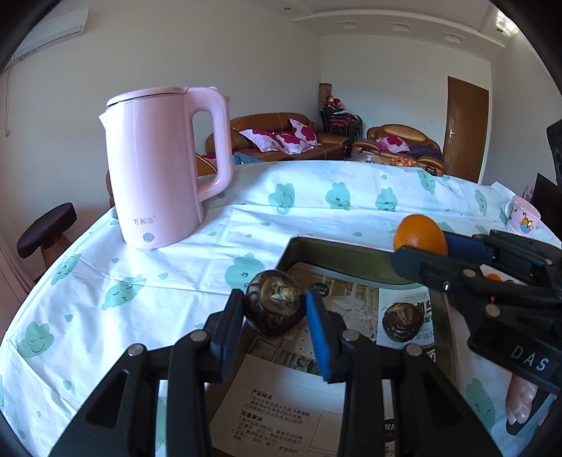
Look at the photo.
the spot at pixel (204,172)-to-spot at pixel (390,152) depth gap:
67.7 inches
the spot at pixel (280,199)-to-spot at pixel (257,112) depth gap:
90.4 inches
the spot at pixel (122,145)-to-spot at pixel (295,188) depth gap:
6.2 inches
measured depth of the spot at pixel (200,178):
12.8 inches
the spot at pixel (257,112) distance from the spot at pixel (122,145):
117.2 inches
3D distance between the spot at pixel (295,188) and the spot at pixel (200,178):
6.3 inches
